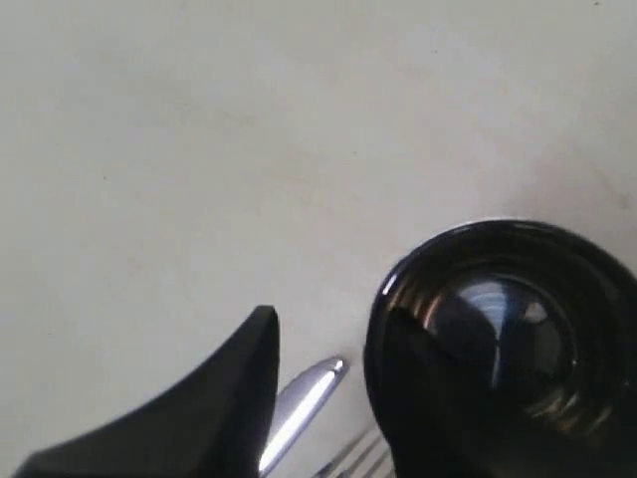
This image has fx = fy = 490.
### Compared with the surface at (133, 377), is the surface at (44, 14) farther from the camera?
Yes.

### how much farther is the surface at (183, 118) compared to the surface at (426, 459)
16.1cm.

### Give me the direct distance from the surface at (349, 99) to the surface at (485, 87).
5.6cm.

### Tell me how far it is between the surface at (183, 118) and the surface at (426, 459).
20.0cm.

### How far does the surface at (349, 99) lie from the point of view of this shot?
21.7cm.

